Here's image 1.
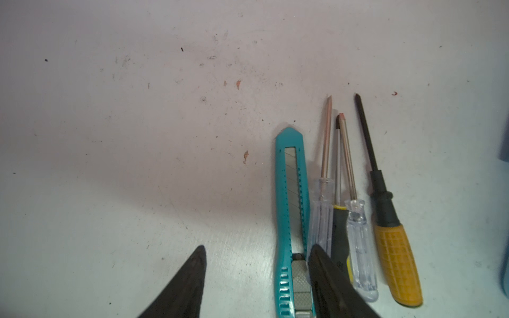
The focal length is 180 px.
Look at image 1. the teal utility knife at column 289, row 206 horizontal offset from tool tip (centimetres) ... 3.0 to the right
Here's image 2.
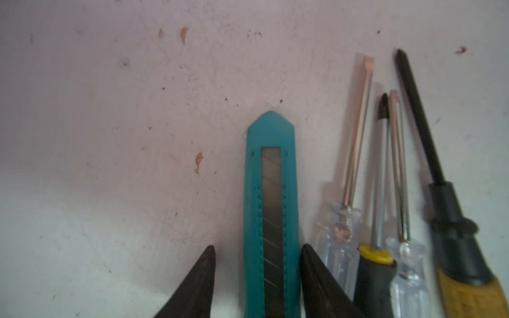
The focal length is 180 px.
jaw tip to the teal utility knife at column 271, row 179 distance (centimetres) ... 4.2
